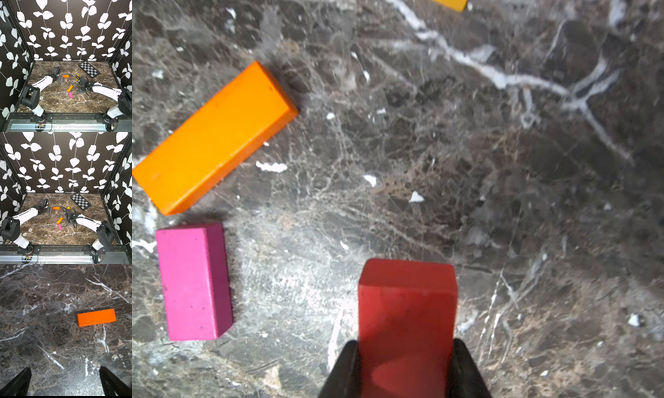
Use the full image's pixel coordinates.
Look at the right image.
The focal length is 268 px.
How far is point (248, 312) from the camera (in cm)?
16.5
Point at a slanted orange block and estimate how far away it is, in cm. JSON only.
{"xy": [213, 137], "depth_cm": 14.2}
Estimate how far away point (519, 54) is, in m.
0.15
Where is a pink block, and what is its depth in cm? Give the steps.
Location: (193, 282)
Edge pixels: (188, 224), (203, 340)
Size in pixels = √((203 − 188)² + (340 − 224)²) = 117 px
Real size ≈ 6.2 cm
Depth = focal length × real size ÷ size in pixels = 268 × 6.2 ÷ 117 = 14.2 cm
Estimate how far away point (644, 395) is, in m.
0.17
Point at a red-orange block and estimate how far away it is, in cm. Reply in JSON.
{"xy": [408, 315], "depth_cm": 7.8}
